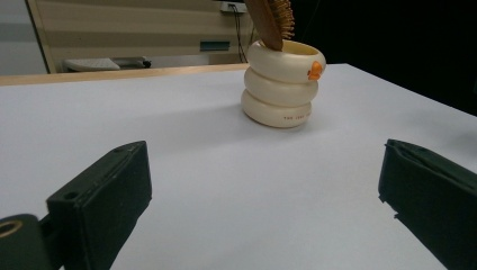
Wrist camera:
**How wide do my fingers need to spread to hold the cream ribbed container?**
Roughly 97 millimetres.

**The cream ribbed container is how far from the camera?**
That's 287 millimetres.

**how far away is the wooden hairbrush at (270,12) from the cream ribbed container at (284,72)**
Estimated: 67 millimetres.

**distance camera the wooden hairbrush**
Somewhere near 254 millimetres.

